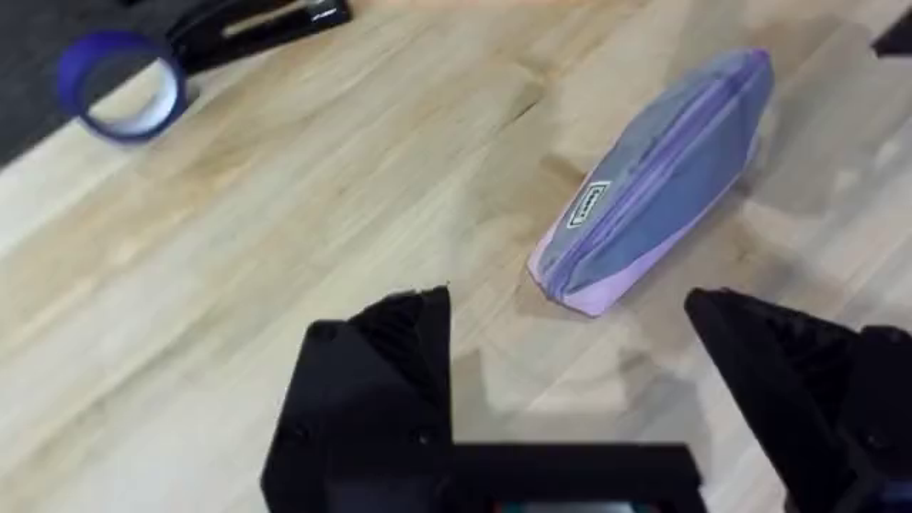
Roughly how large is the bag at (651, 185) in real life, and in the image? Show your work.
True size ≈ 21.8 cm
Endpoints: (547, 296), (770, 60)
Size in the image = √((770 − 547)² + (296 − 60)²) = 325 px
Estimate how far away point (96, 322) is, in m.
0.43
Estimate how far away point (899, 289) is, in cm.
37.1
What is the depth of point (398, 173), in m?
0.45
